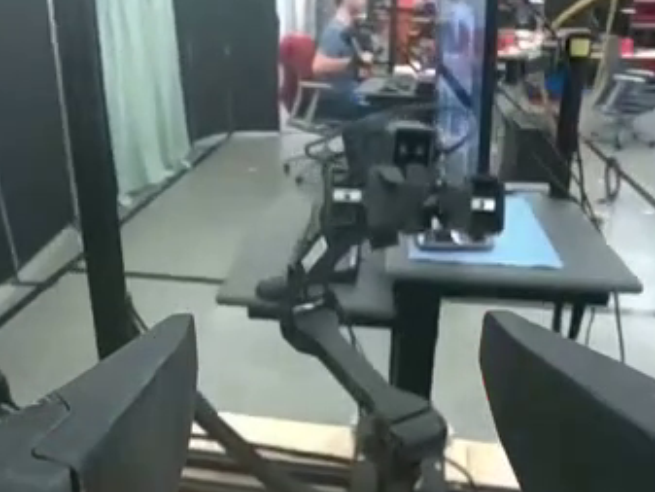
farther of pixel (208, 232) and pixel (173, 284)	Pixel (208, 232).
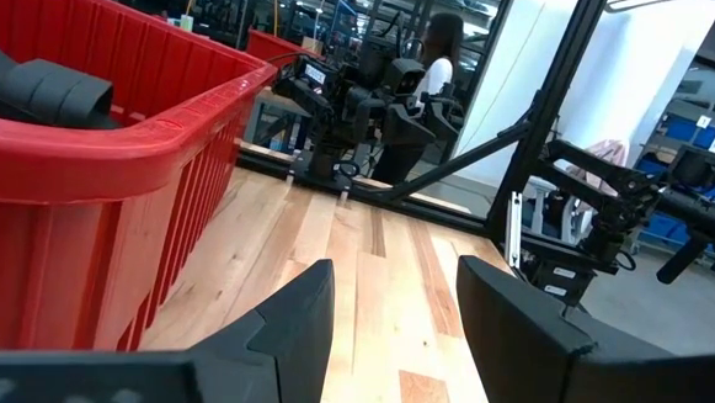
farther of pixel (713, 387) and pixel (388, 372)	Pixel (388, 372).
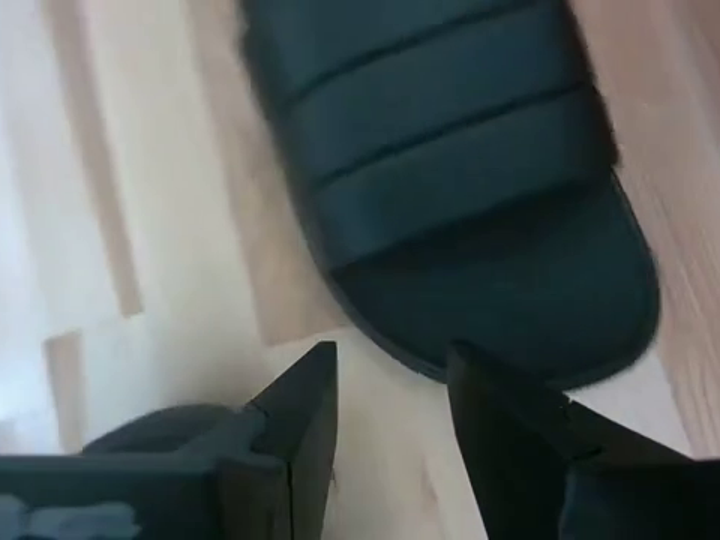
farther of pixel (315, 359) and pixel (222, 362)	Pixel (222, 362).
